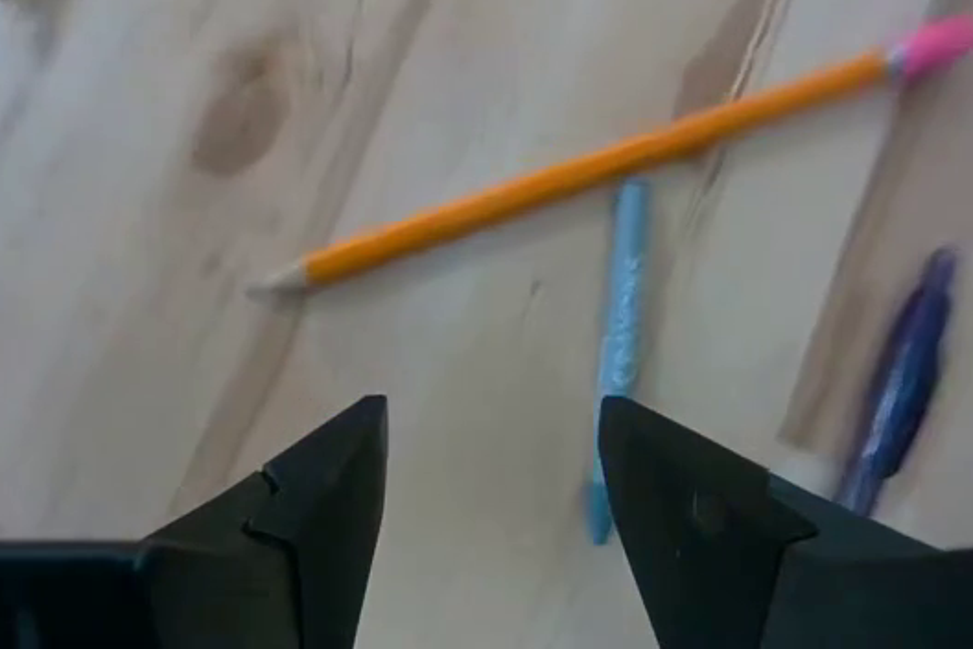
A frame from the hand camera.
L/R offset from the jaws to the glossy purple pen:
right by 0.105 metres
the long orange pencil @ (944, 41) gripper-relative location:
right by 0.119 metres; up by 0.072 metres; forward by 0.074 metres
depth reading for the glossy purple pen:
0.151 metres
